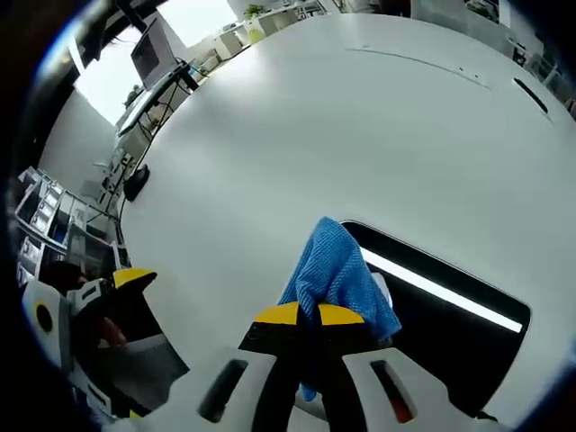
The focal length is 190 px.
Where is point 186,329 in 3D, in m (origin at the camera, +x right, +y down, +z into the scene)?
(-0.130, 0.130, 0.164)

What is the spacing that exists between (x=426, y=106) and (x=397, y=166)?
120mm

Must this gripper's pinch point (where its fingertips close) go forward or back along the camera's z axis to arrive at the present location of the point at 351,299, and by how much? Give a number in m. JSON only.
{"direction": "back", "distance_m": 0.021}

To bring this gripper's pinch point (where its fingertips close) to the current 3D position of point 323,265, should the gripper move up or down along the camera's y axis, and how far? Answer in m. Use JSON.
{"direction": "up", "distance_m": 0.027}

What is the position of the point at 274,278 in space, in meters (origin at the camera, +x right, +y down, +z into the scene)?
(-0.020, 0.051, 0.156)

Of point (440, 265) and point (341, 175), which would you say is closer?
point (440, 265)

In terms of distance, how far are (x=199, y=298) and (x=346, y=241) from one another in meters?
0.165

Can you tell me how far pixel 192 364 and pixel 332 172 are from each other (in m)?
0.271

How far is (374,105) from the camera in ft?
0.636

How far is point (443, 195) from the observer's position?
0.437 feet

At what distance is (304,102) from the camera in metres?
0.233

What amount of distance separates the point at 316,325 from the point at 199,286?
5.86 inches

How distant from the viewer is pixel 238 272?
17.0 centimetres

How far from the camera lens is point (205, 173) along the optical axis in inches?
9.44

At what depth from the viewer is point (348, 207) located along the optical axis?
0.158 meters

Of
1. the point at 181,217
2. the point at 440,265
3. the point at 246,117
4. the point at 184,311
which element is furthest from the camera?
the point at 246,117

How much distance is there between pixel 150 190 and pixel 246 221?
27.9 centimetres

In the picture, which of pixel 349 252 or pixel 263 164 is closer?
pixel 349 252

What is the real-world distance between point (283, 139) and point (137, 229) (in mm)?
327

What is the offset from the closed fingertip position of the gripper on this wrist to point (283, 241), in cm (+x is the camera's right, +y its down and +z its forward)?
(-2.5, -3.5, 3.9)

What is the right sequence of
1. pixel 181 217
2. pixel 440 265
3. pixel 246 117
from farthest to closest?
pixel 246 117 → pixel 181 217 → pixel 440 265

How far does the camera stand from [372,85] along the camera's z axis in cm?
21.1

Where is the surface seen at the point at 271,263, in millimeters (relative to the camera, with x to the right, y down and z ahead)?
(-24, 39, 163)

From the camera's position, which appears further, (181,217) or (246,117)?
(246,117)

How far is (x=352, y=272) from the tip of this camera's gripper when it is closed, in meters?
0.035

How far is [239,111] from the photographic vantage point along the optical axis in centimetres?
27.7

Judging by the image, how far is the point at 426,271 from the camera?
4.50 inches
